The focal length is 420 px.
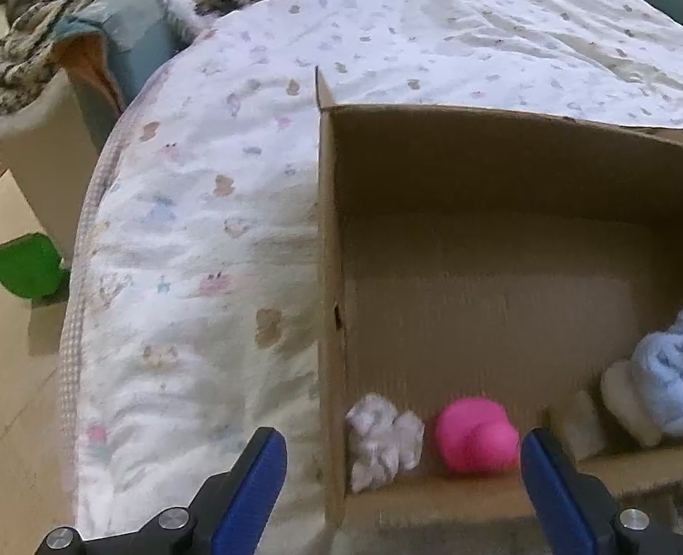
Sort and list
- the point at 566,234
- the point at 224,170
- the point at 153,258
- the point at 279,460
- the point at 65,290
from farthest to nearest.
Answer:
the point at 65,290, the point at 224,170, the point at 153,258, the point at 566,234, the point at 279,460

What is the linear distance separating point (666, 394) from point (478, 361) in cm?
12.2

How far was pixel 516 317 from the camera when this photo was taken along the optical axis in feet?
0.845

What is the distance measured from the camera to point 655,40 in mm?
761

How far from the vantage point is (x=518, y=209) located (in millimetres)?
279

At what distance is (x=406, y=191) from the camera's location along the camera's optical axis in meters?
0.261

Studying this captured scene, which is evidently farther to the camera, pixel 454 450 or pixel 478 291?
pixel 478 291

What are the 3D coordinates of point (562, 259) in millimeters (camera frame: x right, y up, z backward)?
(155, 15, -270)

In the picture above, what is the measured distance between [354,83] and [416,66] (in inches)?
5.03

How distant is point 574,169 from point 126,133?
41.6 centimetres

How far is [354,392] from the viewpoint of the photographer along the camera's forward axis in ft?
0.809

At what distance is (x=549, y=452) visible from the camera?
87mm

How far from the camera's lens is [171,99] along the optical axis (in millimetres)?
406

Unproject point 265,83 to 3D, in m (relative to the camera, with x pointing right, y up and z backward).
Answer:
(-0.097, 0.233, -0.469)

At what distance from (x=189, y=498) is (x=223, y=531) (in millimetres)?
169

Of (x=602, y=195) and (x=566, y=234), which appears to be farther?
(x=566, y=234)

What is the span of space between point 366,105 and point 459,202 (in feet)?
0.359

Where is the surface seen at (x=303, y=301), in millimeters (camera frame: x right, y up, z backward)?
(-26, -16, -295)

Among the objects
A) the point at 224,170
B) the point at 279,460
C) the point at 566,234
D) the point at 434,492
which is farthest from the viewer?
the point at 224,170

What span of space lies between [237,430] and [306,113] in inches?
14.56

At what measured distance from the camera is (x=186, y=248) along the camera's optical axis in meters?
0.323

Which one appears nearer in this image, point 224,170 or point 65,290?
point 224,170

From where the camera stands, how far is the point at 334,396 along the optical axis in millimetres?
174
